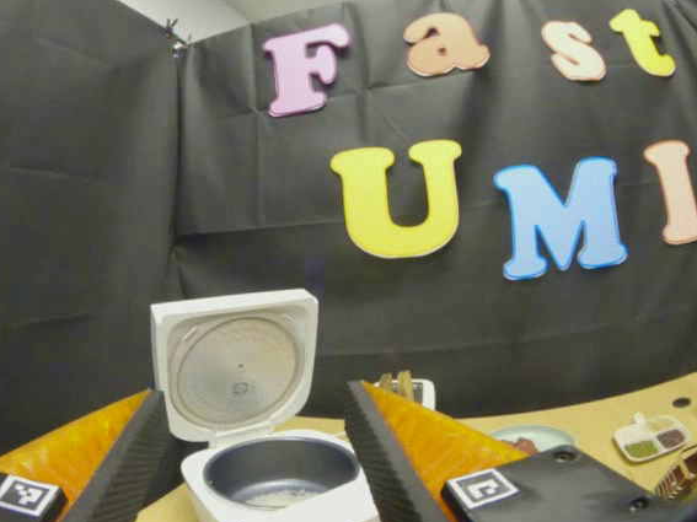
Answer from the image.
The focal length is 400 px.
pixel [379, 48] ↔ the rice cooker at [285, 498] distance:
132.2 centimeters
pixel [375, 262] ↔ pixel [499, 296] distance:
34.5 centimeters
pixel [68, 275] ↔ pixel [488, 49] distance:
137.2 centimeters
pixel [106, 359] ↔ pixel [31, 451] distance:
97.6 centimeters
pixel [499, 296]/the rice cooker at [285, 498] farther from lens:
pixel [499, 296]
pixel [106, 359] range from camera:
85.9 centimeters
